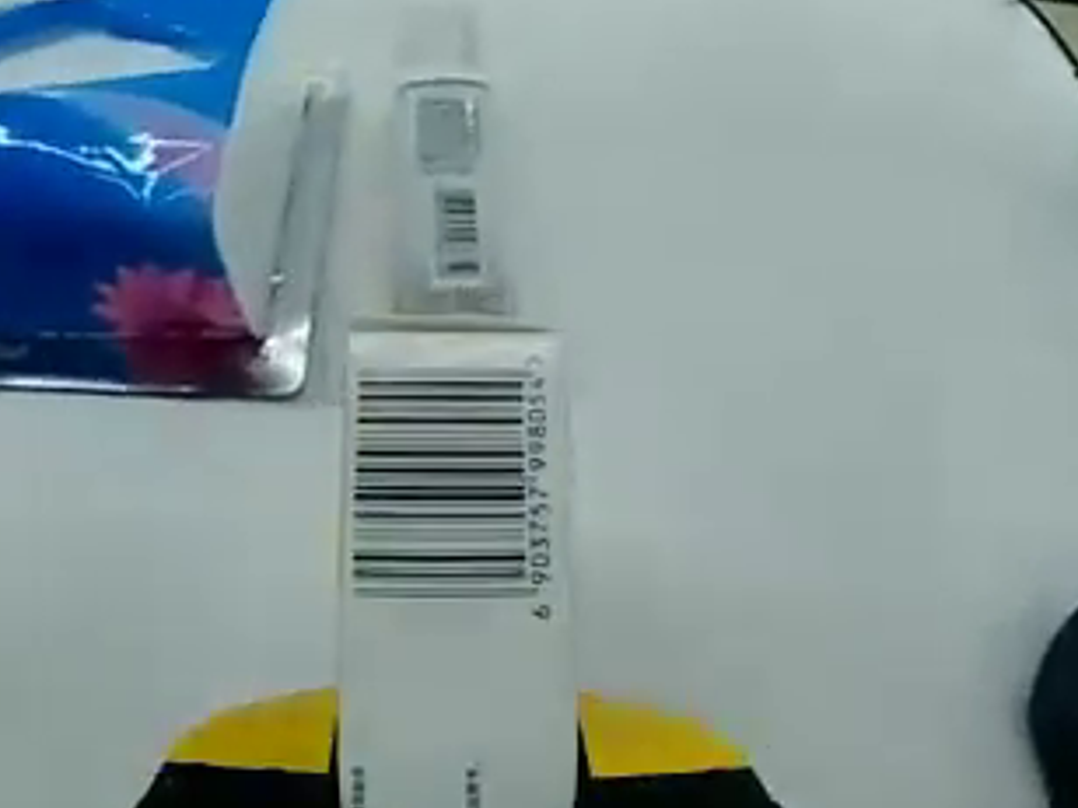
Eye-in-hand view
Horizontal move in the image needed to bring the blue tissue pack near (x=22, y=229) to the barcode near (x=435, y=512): right.
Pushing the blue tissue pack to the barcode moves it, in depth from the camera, closer
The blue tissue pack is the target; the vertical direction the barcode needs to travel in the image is up.
